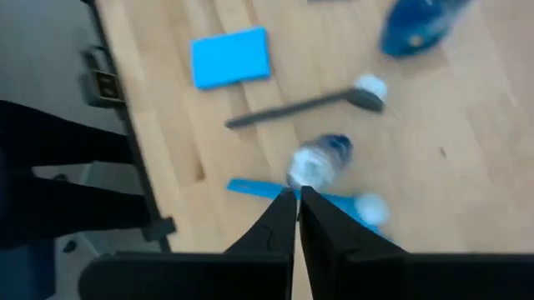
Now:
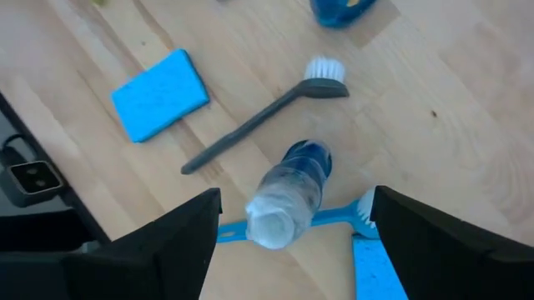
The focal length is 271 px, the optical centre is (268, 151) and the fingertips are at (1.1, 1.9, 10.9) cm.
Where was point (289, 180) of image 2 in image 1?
[324, 148]
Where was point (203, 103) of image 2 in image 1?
[264, 76]
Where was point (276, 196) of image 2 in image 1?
[318, 153]
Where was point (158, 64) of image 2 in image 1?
[239, 33]
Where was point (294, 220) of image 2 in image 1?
[323, 173]
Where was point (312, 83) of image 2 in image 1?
[358, 93]
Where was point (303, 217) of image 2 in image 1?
[328, 174]
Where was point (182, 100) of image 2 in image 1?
[248, 68]
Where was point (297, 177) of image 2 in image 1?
[330, 149]
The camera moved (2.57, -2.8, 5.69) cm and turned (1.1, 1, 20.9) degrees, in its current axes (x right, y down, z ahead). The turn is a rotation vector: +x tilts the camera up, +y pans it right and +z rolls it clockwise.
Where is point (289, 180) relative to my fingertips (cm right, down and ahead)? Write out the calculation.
In image 1: (324, 148)
Lens distortion: small
Without the rotation = (324, 148) rotated by (-1.1, -1, -20.9) degrees = (315, 134)
Shift in y = 134 - 180 = -46 px
Pixels from centre = 134 - 151 = -17 px
Depth = (focal length * move down - pixels from centre * move ahead) / shift = (271 * (-2.8) - (-17) * 5.69) / (-46) = (-758.8 - (-96.73)) / (-46) = -662.07 / (-46) = 14.4 cm
Right of the camera = (x - centre x) * depth / focal length = (289 - 268) * 14.4 / 271 = 1.1 cm
Down from the camera = (y - centre y) * depth / focal length = (180 - 151) * 14.4 / 271 = 1.5 cm
Offset = (right, down, depth) - fingertips = (1.1, 1.5, 14.4) - (1.1, 1.9, 10.9) = (0.0, -0.4, 3.5) cm
Would the fingertips close on that exact spot? no
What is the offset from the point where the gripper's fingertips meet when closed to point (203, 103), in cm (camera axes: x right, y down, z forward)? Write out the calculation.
In image 1: (264, 76)
Lens distortion: small
Without the rotation = (264, 76) rotated by (-1.1, -1, -20.9) degrees = (234, 89)
Shift in x = 234 - 203 = 31 px
Pixels from centre = 234 - 268 = -34 px
Depth = (focal length * move right - pixels from centre * move ahead) / shift = (271 * 2.57 - (-34) * 5.69) / 31 = (696.47 - (-193.46)) / 31 = 889.93 / 31 = 28.7 cm
Right of the camera = (x - centre x) * depth / focal length = (203 - 268) * 28.7 / 271 = -6.9 cm
Down from the camera = (y - centre y) * depth / focal length = (103 - 151) * 28.7 / 271 = -5.1 cm
Offset = (right, down, depth) - fingertips = (-6.9, -5.1, 28.7) - (1.1, 1.9, 10.9) = (-8.0, -7.0, 17.8) cm
Would the fingertips close on that exact spot? no
